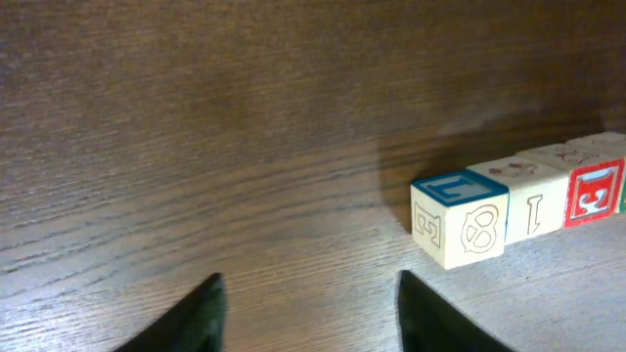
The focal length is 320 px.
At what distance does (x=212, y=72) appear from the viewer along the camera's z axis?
0.12 meters

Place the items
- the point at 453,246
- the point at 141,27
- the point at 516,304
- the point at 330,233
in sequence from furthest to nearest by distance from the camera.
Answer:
1. the point at 516,304
2. the point at 330,233
3. the point at 453,246
4. the point at 141,27

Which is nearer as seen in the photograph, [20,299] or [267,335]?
[20,299]

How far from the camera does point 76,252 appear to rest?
0.425 ft

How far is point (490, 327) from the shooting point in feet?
0.67

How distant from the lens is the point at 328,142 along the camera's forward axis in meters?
0.14

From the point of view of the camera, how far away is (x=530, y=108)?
6.25 inches

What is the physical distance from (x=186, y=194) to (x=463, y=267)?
0.506ft

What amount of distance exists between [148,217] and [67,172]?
0.110 ft

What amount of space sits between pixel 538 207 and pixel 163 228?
16.3cm

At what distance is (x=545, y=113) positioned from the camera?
0.16 metres

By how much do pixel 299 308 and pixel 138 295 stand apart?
76 mm

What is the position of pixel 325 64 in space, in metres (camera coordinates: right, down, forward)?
(0.005, -0.046, 0.130)

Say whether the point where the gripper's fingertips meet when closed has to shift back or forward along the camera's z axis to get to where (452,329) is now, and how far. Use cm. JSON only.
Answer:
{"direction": "back", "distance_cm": 3.4}

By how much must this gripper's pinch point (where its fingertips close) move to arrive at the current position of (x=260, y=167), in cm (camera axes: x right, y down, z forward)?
(-2.2, -3.8, 4.1)

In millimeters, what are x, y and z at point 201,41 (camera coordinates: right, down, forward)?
(-42, -50, 117)

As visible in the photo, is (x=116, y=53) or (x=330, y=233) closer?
(x=116, y=53)

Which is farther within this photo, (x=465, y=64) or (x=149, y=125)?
(x=465, y=64)

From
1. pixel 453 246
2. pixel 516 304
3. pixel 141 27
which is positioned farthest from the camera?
pixel 516 304

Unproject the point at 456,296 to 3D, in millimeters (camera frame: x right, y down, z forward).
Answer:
(84, 71, 187)

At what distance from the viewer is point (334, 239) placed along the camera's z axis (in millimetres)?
155

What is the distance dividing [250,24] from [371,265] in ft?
0.41

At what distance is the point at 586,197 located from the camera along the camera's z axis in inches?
5.66

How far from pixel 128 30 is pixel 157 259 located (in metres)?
0.09

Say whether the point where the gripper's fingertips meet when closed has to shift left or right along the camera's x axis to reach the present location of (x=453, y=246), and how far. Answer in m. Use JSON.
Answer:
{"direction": "right", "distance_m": 0.060}

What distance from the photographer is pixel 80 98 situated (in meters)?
0.11

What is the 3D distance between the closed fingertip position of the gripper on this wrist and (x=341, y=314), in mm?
88
